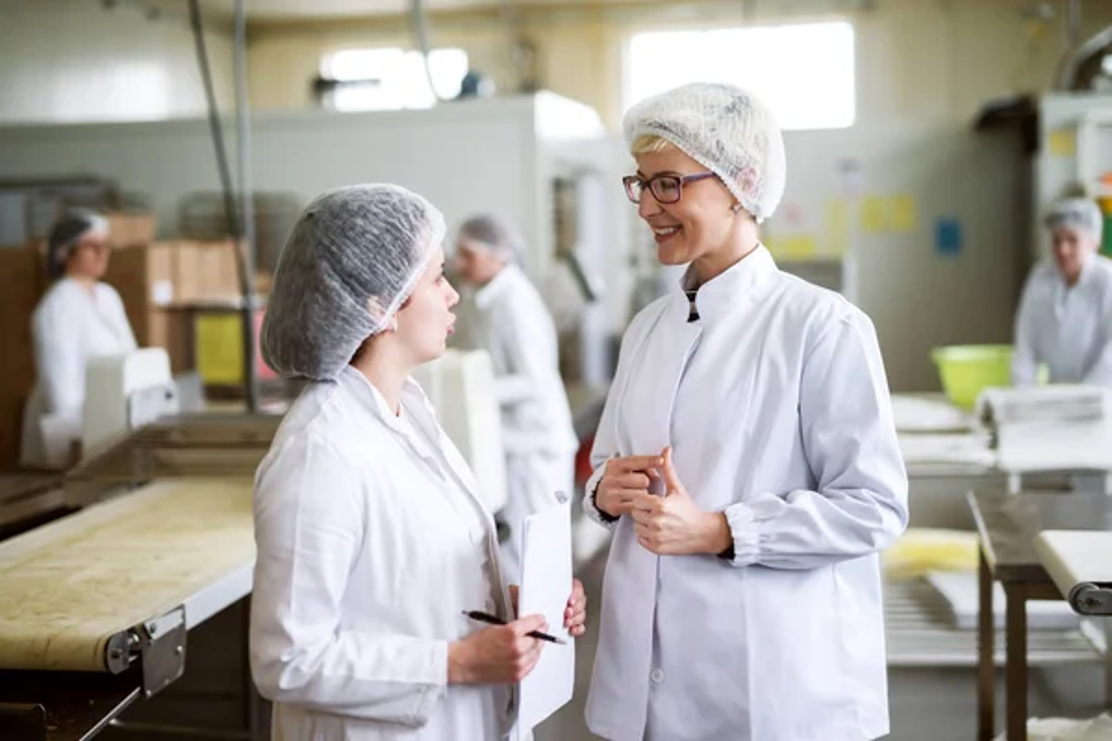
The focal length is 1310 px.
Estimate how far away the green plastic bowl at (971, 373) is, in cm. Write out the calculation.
Endpoints: (930, 354), (1012, 354)
Real span: about 28.2 cm
Apparent span = 1012 - 930 = 82 px
Distance from the camera = focal length * real span / apparent span = 1310 * 28.2 / 82 = 450.5 cm
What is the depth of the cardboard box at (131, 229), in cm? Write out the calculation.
Endpoints: (110, 229), (156, 229)
Real span: about 18.8 cm
Apparent span = 156 - 110 = 46 px
Distance from the camera = focal length * real span / apparent span = 1310 * 18.8 / 46 = 535.4 cm
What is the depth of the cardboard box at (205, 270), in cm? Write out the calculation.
Endpoints: (172, 273), (237, 274)
Real span: about 26.5 cm
Apparent span = sqrt((237 - 172)^2 + (274 - 273)^2) = 65 px
Distance from the camera = focal length * real span / apparent span = 1310 * 26.5 / 65 = 534.1 cm
